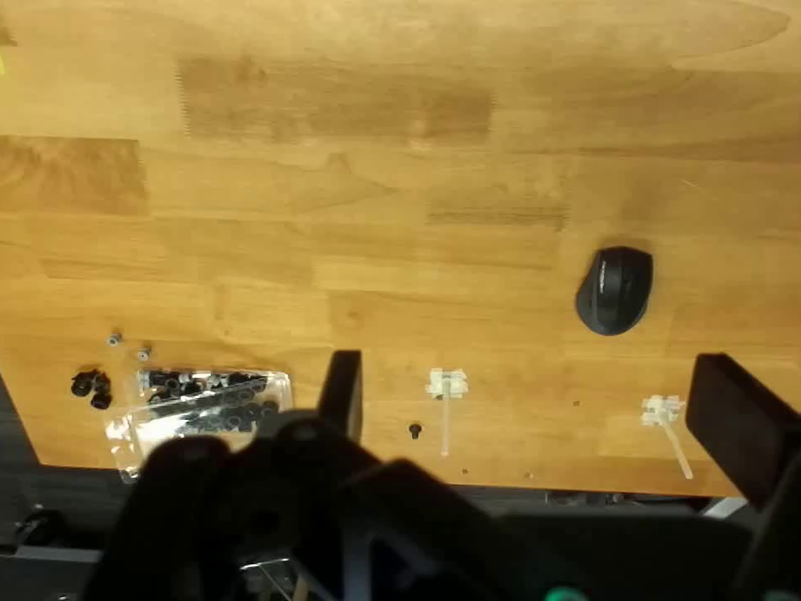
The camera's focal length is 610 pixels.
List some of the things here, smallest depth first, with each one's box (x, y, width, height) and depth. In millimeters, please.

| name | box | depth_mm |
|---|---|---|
| black computer mouse | [577, 246, 76, 90] | 604 |
| clear plastic box | [105, 370, 188, 112] | 721 |
| black plastic part | [220, 407, 23, 24] | 723 |
| black plastic part | [71, 370, 27, 27] | 724 |

